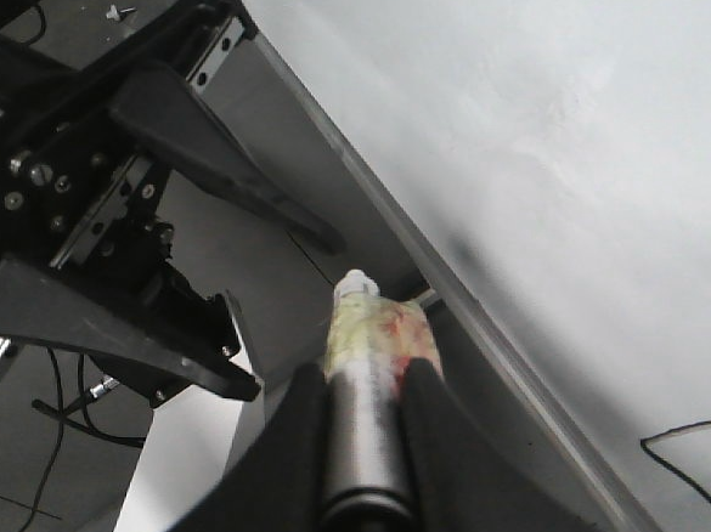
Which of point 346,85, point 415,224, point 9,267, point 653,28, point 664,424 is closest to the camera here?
point 9,267

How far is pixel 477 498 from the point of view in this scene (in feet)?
0.231

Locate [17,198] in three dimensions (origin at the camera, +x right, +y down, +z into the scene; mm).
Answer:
(-91, -18, 163)

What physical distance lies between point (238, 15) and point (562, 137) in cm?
13.8

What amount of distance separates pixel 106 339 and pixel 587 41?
19.7cm

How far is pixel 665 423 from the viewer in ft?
0.738

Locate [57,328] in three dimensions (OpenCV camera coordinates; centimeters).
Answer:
(-7.9, 1.6, 16.1)

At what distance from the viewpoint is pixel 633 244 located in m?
0.222

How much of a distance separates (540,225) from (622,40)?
8.7 centimetres

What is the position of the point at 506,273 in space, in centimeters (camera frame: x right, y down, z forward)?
(7.7, 0.4, 30.4)

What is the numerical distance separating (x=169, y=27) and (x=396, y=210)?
0.805 ft

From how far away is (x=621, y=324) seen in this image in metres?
0.236

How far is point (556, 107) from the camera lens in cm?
24.6

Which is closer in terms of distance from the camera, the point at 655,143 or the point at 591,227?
the point at 655,143

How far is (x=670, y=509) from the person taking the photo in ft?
0.760

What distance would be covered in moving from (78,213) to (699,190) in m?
0.195

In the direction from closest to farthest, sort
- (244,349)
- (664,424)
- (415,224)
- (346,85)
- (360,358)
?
(360,358) → (664,424) → (415,224) → (346,85) → (244,349)

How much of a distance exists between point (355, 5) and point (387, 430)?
39.2 centimetres

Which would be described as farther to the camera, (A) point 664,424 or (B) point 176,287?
(B) point 176,287

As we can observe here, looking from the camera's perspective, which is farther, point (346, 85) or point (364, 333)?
point (346, 85)

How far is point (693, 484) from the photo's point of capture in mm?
218

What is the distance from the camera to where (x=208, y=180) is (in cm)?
17.2

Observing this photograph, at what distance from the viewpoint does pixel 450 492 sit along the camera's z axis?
0.072 m
